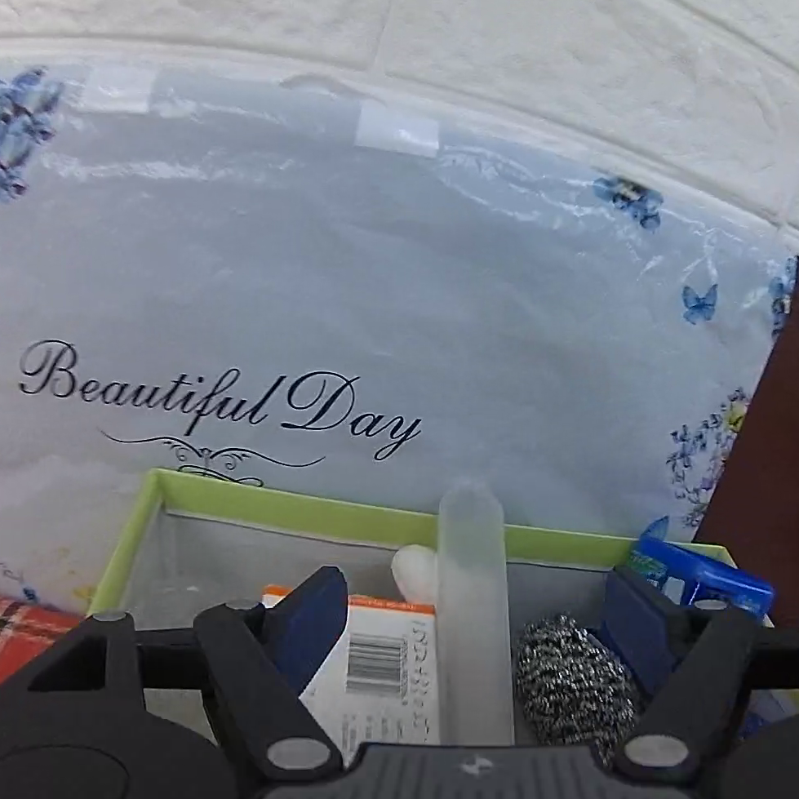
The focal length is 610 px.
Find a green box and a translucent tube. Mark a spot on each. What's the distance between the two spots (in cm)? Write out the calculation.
Green box: at (289, 502), depth: about 24.0 cm
Translucent tube: at (472, 547), depth: about 24.1 cm
Offset in the image plane: about 7.7 cm
Depth offset = 24.1 - 24.0 = 0.1 cm
Straight-line distance = sqrt(offset in the image plane^2 + depth offset^2) = sqrt(7.7^2 + 0.1^2) = 7.7 cm
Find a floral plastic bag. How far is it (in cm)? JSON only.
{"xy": [321, 302], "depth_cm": 21.2}
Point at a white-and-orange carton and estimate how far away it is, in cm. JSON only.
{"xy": [387, 661], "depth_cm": 19.9}
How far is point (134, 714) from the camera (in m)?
0.06
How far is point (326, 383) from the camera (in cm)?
22.6
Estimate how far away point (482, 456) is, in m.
0.25
